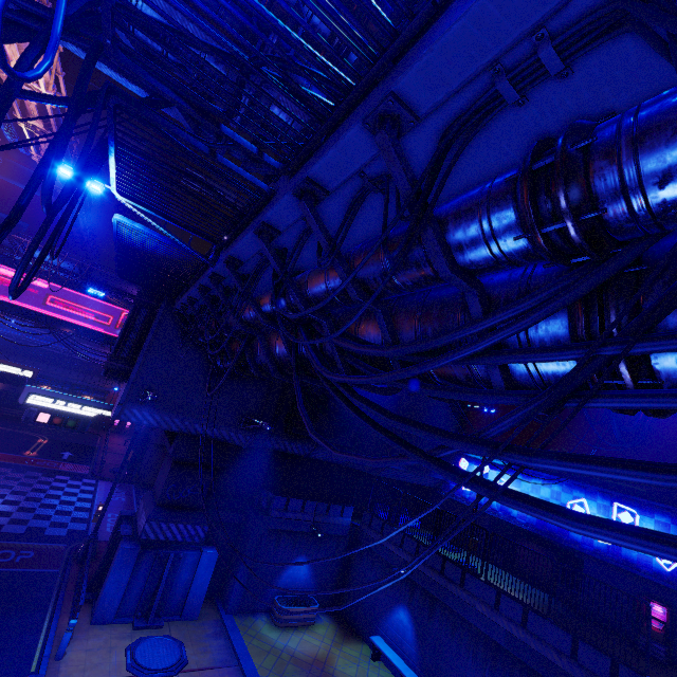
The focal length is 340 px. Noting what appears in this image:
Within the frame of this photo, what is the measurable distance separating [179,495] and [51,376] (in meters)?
39.6

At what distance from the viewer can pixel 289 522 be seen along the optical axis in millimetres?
17125

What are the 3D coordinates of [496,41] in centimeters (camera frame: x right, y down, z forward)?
(106, -200, 228)

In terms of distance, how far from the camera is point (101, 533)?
19844 millimetres

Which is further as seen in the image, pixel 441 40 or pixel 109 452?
pixel 109 452

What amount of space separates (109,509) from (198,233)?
25.0 meters

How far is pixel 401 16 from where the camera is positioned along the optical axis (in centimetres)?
373

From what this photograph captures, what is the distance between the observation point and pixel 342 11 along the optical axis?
103 inches

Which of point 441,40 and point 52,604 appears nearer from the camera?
point 441,40

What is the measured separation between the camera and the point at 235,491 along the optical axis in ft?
58.3

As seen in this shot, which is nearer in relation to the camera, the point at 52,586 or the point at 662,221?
the point at 662,221

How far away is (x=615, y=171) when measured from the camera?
217 cm

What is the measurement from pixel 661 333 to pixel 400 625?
711 inches

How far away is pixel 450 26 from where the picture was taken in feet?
7.45

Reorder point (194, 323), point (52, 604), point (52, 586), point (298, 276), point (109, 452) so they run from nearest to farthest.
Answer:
1. point (298, 276)
2. point (194, 323)
3. point (52, 604)
4. point (52, 586)
5. point (109, 452)

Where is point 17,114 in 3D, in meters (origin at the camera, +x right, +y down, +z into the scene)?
(-22.45, -15.65, 23.67)

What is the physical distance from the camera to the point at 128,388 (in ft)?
44.4

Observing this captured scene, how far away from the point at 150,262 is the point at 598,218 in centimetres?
1080

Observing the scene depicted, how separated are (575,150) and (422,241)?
57.2 inches

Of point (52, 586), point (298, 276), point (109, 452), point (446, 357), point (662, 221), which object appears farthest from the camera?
point (109, 452)

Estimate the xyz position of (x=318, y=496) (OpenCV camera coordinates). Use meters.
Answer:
(-1.07, 8.64, 18.48)

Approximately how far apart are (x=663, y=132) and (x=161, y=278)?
12276mm

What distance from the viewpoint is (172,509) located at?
15.1 metres
